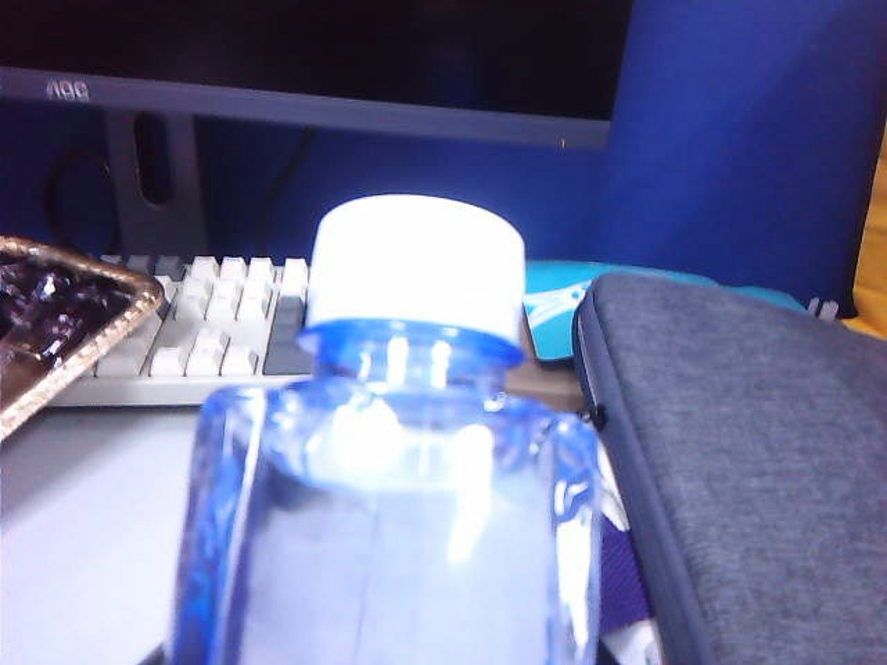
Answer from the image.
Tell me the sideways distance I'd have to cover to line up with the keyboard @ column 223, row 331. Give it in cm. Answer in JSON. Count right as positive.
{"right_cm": -14.5}
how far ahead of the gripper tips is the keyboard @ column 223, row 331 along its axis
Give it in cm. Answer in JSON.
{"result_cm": 28.4}
